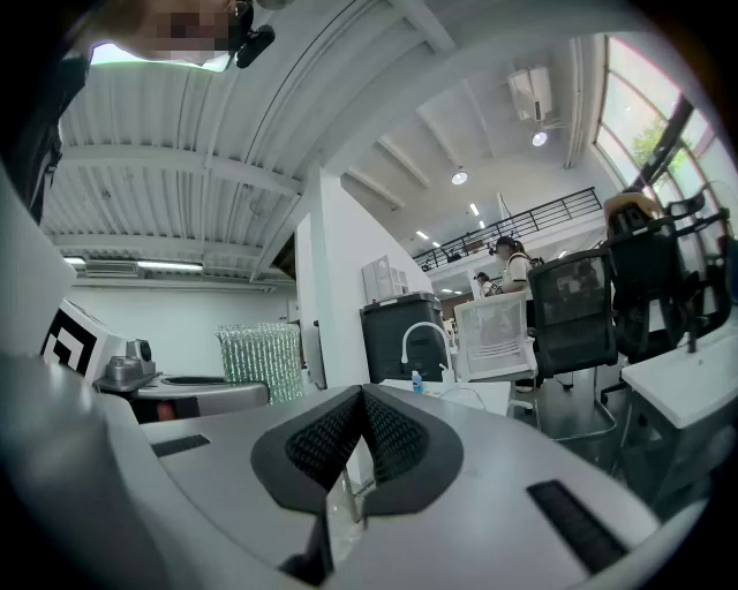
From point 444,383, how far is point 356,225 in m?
2.86
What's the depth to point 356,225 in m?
2.95
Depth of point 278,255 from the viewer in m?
2.90
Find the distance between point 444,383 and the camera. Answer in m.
0.71
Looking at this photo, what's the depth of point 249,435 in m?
0.05
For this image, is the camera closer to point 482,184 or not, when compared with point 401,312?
Nope.
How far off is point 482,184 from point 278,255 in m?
6.32
